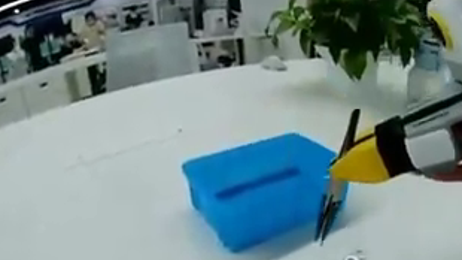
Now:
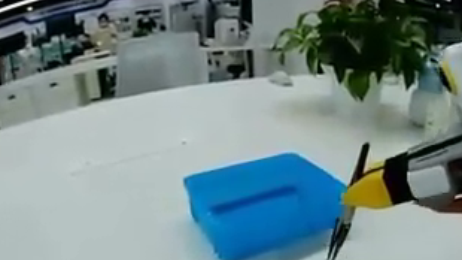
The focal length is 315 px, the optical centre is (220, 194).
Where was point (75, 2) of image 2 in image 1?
[61, 2]
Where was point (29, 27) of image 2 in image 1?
[16, 30]
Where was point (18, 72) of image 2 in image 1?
[7, 75]
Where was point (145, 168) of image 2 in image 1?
[141, 158]
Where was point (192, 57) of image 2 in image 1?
[183, 48]
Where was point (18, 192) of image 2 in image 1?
[11, 191]
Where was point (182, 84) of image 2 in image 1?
[174, 75]
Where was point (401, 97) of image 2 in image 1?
[399, 76]
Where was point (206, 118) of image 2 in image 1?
[201, 106]
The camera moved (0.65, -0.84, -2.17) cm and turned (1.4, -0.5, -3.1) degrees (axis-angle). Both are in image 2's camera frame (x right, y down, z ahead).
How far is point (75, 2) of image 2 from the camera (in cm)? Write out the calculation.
In image 1: (61, 2)
Lens distortion: too large to triangulate
Depth ≈ 398.7 cm
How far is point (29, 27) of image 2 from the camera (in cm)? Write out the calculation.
In image 1: (16, 30)
Lens distortion: too large to triangulate
Depth ≈ 384.3 cm
